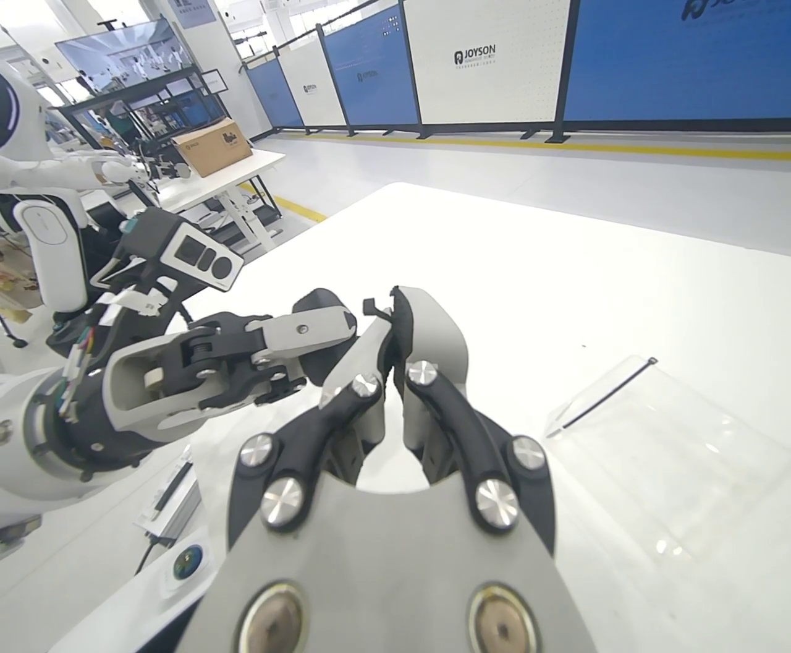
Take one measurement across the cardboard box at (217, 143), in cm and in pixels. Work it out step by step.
Physical size ≈ 30.5 cm
Edge pixels: (184, 159), (242, 133)
Size in the image = √((242 - 184)² + (159 - 133)²) = 64 px
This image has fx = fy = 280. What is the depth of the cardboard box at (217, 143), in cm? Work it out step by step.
Distance = focal length × physical size / size in the image = 280 × 30.5 / 64 = 133.4 cm
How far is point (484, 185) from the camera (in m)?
1.82
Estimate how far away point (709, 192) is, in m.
1.27
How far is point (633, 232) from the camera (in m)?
0.37
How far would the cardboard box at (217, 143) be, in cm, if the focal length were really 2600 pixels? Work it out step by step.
Distance = focal length × physical size / size in the image = 2600 × 30.5 / 64 = 1239.1 cm
